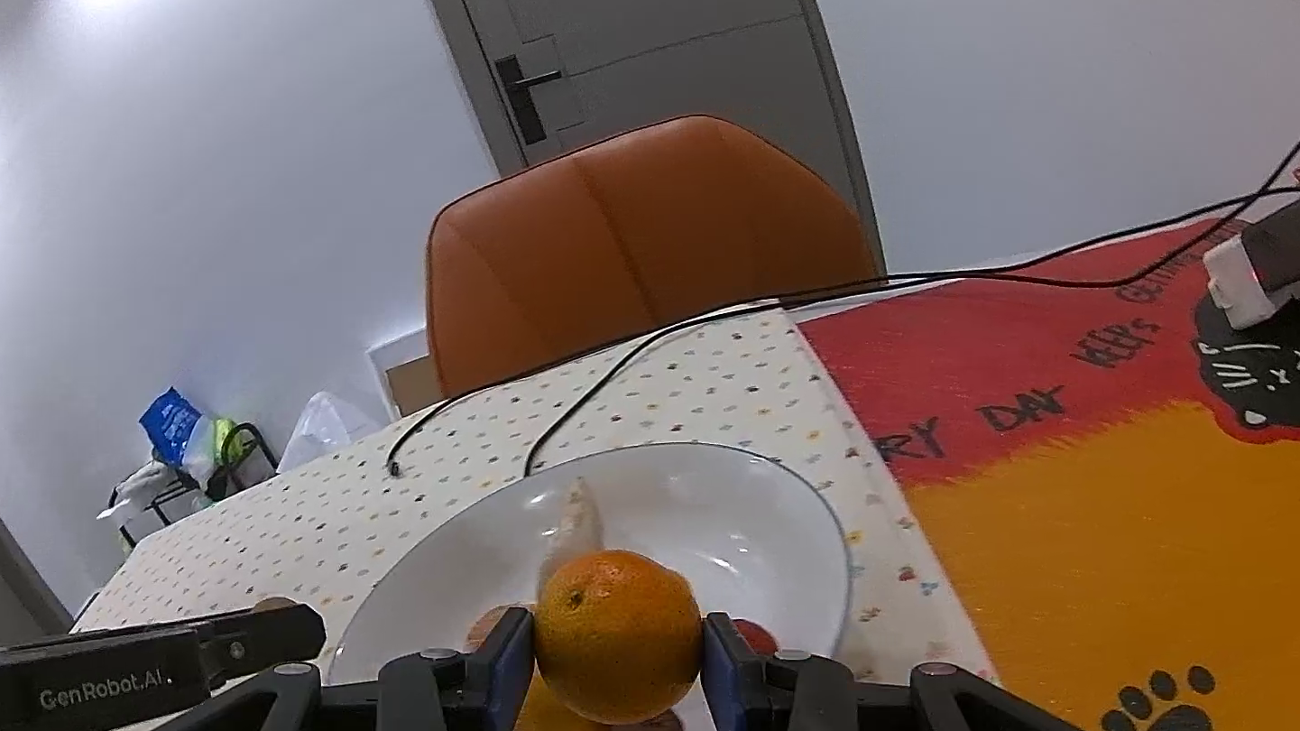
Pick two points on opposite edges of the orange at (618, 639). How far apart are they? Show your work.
Actual size ≈ 3.6 cm
Endpoints: (618, 550), (618, 724)
Apparent size = 724 − 550 = 174 px
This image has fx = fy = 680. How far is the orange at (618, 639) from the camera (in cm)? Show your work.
Depth = focal length × actual size / apparent size = 680 × 3.6 / 174 = 14.1 cm
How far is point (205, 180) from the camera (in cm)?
148.2
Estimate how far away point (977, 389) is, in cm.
33.2
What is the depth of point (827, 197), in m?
0.651
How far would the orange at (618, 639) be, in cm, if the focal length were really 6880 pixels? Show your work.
Depth = focal length × actual size / apparent size = 6880 × 3.6 / 174 = 142.3 cm
